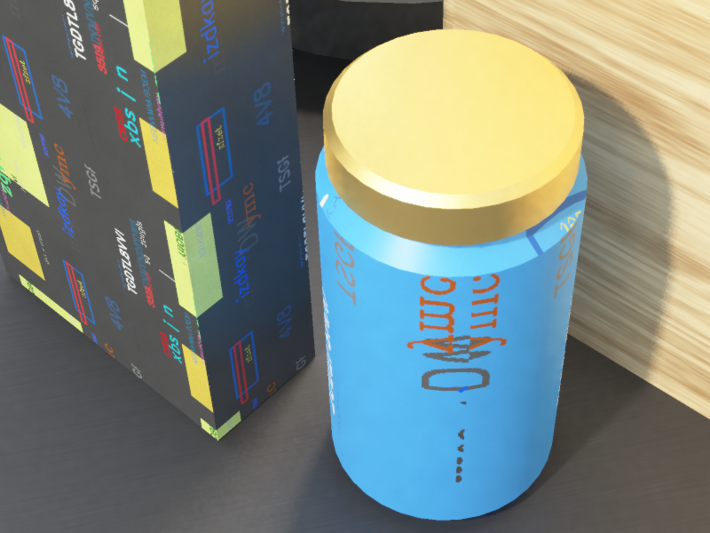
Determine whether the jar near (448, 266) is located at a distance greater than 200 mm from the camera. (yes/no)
yes
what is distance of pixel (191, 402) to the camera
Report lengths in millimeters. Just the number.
391
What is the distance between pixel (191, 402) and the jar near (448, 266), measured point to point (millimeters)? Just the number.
120
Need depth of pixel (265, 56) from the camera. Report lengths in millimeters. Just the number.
319
